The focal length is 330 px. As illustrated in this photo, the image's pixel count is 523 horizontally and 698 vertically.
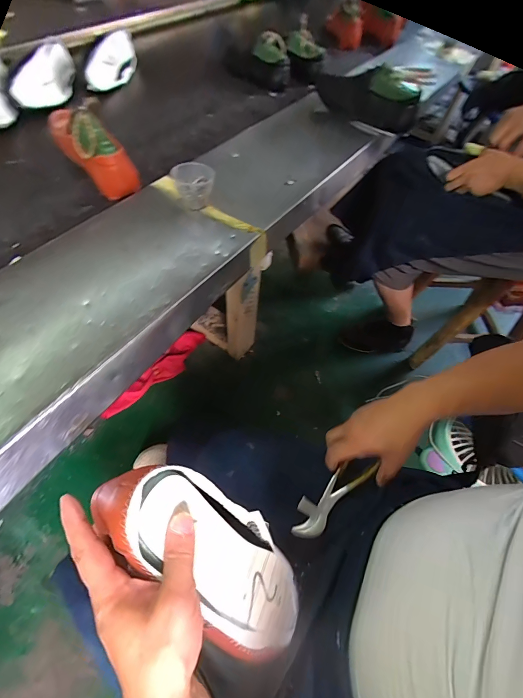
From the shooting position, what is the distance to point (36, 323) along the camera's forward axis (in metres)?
0.407

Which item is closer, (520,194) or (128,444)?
(520,194)

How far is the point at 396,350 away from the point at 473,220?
0.555 m

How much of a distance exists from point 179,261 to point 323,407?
78.1 centimetres

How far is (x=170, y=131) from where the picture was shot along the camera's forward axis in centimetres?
77.2

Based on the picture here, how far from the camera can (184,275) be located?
18.26 inches

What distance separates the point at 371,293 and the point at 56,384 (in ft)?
4.194

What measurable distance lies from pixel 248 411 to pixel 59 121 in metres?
0.886

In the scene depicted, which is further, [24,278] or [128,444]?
[128,444]

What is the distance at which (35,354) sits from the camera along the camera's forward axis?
387 millimetres

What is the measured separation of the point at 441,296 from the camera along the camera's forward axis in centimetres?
137.3

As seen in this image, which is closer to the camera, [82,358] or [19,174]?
[82,358]

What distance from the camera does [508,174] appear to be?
0.786 meters

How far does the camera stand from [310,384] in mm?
1154

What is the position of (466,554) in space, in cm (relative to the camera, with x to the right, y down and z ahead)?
(16.8, 16.8, 27.1)

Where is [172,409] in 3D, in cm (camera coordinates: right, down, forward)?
(-29.8, 20.3, 109.9)

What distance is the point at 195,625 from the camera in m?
0.232

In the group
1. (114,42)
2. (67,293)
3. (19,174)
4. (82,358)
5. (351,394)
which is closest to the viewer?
(82,358)

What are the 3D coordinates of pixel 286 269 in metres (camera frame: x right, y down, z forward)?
(0.104, -0.332, 1.383)

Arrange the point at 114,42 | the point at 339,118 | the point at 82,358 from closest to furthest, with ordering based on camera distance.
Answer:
the point at 82,358
the point at 339,118
the point at 114,42

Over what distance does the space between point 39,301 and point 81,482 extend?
73.2 cm

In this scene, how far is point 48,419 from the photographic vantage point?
35.1 centimetres

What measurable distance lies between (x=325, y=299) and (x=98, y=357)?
3.605 ft
